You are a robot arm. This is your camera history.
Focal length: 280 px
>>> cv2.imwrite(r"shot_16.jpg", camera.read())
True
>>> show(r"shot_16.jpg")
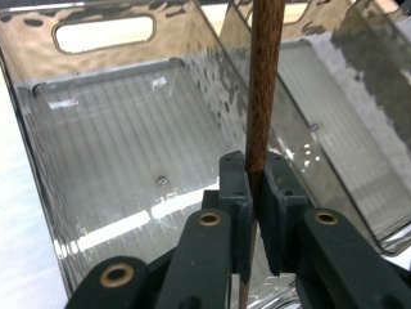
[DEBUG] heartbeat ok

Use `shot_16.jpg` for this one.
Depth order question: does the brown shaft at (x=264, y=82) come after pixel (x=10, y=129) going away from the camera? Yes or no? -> no
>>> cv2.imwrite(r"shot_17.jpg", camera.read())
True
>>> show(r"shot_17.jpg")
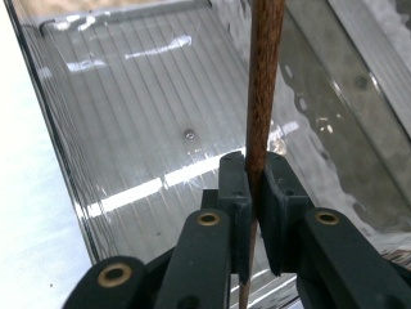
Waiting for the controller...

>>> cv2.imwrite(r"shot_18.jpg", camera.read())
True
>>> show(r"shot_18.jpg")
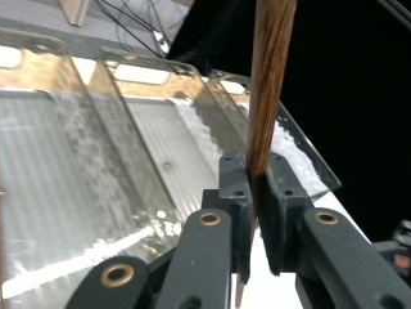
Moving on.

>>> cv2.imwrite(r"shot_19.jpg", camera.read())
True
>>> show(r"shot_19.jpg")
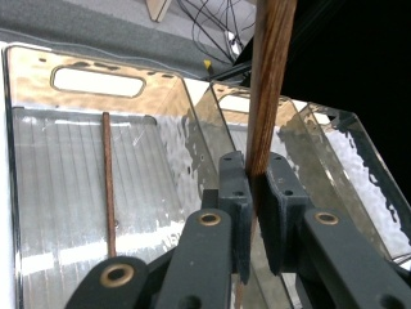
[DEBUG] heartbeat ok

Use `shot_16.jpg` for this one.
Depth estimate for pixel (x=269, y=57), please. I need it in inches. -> Estimated at 2.7 in.
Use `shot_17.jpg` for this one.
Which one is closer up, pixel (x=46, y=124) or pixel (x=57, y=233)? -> Pixel (x=46, y=124), it seems.
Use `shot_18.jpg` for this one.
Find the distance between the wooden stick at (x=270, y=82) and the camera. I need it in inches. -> Maybe 2.9 in.
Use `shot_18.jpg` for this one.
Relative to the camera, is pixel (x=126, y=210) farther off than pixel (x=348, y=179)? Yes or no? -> no
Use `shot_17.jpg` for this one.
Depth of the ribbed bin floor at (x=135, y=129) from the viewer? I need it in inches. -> The depth is 8.3 in.
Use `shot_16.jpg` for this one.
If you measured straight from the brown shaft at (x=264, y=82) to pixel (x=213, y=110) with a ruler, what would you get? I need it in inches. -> Just about 8.2 in.
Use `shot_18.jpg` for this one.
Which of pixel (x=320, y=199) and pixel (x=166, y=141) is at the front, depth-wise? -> Closer: pixel (x=166, y=141)
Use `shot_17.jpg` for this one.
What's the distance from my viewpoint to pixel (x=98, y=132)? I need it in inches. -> 8.0 in, roughly.
